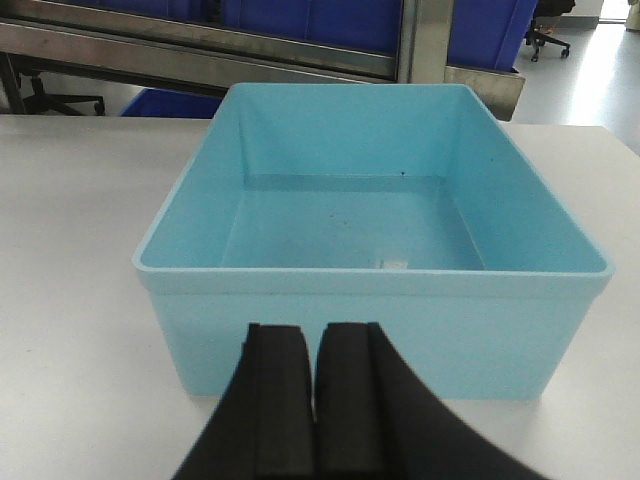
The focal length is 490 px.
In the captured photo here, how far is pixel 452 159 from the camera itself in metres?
0.511

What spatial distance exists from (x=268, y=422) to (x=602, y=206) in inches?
20.27

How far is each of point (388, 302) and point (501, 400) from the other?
4.46 inches

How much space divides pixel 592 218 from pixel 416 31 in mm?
272

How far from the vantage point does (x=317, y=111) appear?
50.6cm

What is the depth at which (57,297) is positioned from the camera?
0.378 metres

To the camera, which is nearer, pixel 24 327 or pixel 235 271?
pixel 235 271

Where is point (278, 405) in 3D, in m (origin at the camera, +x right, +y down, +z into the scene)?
(-0.007, 0.031, 0.083)

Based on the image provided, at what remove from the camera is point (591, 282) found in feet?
0.799

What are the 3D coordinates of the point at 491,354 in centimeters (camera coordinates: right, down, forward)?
(9.6, 7.3, 27.9)

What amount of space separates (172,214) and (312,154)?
0.254 metres

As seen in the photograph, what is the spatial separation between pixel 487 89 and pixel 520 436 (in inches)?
18.30

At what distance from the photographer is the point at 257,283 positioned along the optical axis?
248 millimetres

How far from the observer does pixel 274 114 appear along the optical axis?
509 mm

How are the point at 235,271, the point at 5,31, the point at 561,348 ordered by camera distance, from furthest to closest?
the point at 5,31 > the point at 561,348 > the point at 235,271

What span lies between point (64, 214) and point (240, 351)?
295mm

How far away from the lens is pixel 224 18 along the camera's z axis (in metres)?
0.667

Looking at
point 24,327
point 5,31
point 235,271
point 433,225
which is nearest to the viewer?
point 235,271

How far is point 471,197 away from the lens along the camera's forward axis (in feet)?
1.464

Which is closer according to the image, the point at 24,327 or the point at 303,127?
the point at 24,327

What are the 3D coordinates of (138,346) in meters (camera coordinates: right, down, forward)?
(-0.122, 0.083, 0.336)

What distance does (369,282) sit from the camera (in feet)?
0.813

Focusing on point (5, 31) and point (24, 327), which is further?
point (5, 31)
